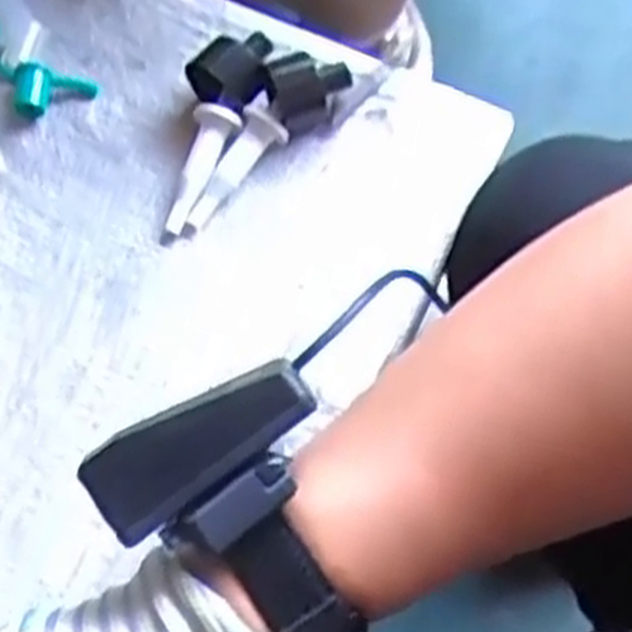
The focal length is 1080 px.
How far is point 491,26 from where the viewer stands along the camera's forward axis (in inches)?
42.33

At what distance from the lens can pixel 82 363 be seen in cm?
42.7

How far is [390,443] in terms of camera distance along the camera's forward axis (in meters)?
0.33

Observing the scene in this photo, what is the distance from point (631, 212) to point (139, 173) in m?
0.21

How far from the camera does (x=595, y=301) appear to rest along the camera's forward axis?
31.6 centimetres

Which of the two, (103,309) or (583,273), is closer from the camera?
(583,273)

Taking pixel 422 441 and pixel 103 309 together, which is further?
pixel 103 309

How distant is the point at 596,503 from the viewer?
33.3 cm

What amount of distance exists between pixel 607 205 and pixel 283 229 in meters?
0.15

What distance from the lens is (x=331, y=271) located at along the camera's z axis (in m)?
0.44

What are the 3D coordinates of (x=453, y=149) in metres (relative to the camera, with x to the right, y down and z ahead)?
(0.059, -0.071, 0.461)

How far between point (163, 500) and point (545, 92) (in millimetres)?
837

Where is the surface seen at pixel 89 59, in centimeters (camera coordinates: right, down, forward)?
(-10.3, -11.6, 48.2)

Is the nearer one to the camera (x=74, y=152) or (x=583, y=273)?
(x=583, y=273)

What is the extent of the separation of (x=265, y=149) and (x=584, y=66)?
656 millimetres

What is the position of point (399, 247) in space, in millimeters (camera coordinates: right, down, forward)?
(34, -28, 447)

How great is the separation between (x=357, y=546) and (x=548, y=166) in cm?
20.5

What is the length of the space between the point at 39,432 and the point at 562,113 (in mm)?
785

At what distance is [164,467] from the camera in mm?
315

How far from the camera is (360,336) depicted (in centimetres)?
42.1

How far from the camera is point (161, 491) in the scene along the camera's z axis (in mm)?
314
